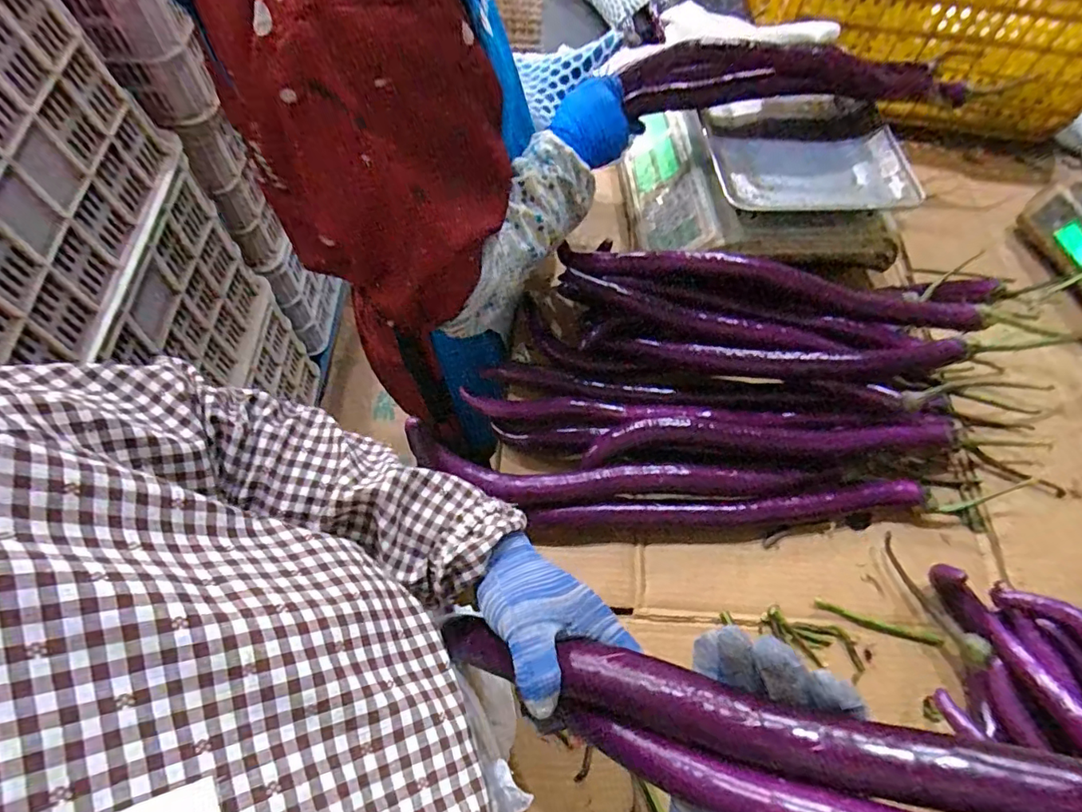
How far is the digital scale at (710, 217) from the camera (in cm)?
69.0
